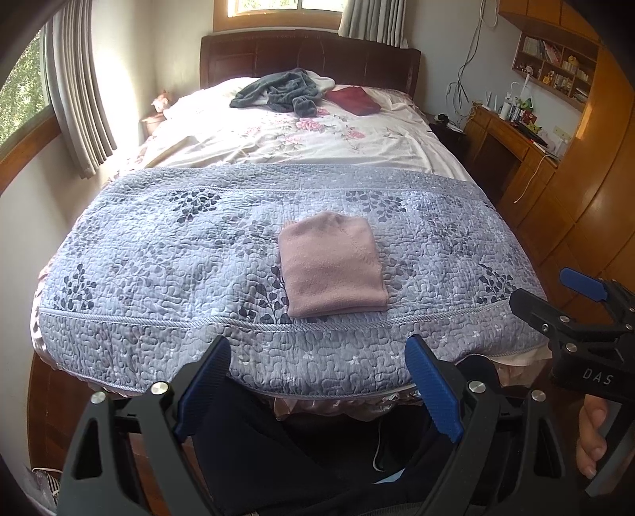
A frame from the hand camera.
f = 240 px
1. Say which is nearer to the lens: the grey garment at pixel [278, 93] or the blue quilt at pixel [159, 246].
The blue quilt.
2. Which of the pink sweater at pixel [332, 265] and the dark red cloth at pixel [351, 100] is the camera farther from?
The dark red cloth.
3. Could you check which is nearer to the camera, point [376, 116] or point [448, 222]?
Point [448, 222].
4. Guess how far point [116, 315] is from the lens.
~40.4 centimeters.
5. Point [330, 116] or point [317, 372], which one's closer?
Point [317, 372].
